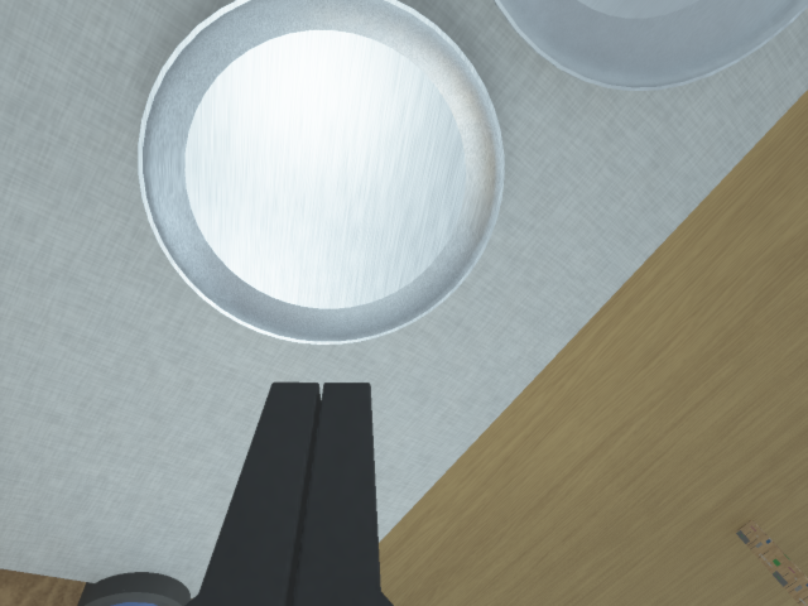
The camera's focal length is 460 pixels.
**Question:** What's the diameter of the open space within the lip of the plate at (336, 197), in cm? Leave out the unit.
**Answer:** 18.8

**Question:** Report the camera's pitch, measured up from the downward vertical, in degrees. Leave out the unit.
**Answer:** 32

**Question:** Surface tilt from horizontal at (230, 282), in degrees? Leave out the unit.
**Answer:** 34

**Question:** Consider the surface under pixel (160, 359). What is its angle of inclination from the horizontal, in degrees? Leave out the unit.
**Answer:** 0

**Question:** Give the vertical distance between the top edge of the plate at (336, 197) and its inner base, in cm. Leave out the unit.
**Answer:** 1.5

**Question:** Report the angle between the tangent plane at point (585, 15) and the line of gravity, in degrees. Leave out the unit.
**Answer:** 75

